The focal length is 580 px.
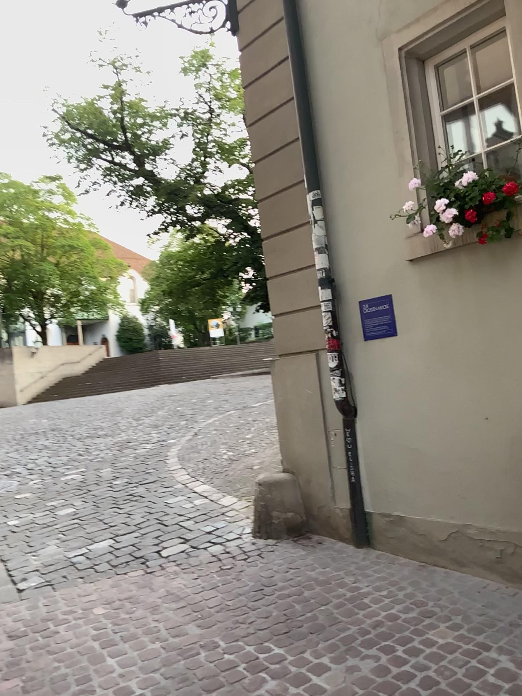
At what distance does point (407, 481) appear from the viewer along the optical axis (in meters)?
3.80

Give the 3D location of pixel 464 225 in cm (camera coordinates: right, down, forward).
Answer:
(115, -68, 328)

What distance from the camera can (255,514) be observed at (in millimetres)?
4488

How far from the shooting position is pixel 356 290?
4047mm

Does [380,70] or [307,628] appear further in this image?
[380,70]

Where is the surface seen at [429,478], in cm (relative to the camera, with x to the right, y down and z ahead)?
(106, 84, 367)

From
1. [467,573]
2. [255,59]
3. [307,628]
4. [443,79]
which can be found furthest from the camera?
[255,59]

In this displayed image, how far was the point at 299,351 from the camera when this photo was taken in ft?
14.6

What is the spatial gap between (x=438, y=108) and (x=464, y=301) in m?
1.35

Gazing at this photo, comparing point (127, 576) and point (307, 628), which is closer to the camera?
point (307, 628)

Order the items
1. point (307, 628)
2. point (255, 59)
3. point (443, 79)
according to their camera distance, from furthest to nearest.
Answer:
1. point (255, 59)
2. point (443, 79)
3. point (307, 628)

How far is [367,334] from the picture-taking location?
13.1ft

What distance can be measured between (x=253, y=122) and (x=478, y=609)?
12.6 ft

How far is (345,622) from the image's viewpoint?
302 cm

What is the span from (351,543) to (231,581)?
0.94 meters

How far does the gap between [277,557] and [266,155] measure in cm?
306

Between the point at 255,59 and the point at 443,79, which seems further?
the point at 255,59

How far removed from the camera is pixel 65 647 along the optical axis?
302 centimetres

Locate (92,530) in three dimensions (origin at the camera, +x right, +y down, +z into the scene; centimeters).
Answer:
(-142, 155, 487)

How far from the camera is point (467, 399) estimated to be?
11.3 feet

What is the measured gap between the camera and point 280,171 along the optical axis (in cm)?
445

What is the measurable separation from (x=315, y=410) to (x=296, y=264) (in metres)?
1.12

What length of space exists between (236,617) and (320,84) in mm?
3524
